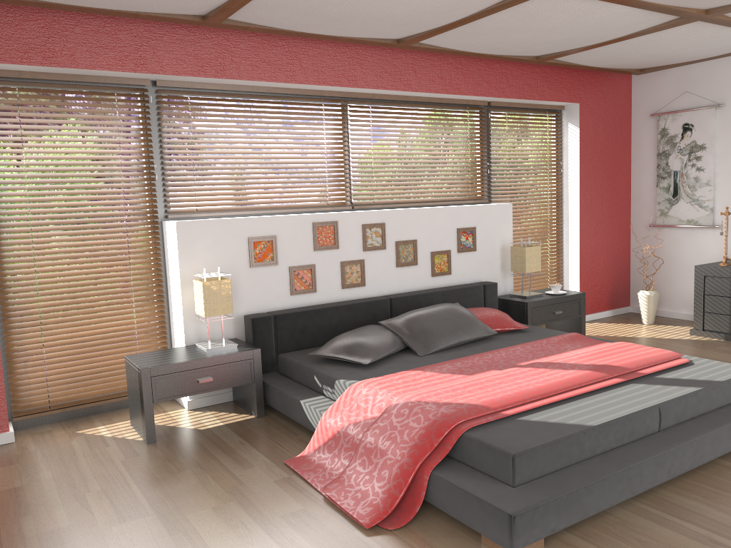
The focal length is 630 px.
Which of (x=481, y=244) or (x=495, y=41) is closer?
(x=495, y=41)

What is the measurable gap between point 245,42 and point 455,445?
9.66 feet

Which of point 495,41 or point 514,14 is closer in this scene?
point 514,14

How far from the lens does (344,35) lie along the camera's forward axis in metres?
4.16

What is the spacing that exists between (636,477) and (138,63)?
11.4ft

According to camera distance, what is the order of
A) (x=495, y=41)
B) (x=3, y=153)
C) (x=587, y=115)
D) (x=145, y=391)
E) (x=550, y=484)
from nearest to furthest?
(x=550, y=484)
(x=145, y=391)
(x=3, y=153)
(x=495, y=41)
(x=587, y=115)

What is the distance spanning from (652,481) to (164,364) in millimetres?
2489

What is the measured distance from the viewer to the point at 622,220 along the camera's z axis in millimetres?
6454

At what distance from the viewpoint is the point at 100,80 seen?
3.85 metres

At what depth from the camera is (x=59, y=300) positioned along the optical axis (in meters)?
3.83

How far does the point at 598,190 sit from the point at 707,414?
3.55 meters

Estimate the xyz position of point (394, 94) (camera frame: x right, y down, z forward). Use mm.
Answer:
(229, -1420, 5008)

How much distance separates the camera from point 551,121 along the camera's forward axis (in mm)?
6124

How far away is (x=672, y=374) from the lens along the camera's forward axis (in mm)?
3321

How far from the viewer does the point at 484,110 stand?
5551mm

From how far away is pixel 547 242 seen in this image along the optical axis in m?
6.12

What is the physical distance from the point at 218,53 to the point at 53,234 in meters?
1.53

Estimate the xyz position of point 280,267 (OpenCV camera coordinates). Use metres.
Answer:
(-0.58, -0.04, 4.32)

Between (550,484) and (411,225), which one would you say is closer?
(550,484)

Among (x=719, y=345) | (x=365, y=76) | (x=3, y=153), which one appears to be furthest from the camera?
(x=719, y=345)

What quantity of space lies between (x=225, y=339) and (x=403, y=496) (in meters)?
1.82

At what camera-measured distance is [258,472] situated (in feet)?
10.0

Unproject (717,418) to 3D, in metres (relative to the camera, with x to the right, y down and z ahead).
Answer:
(1.67, 0.68, 3.00)
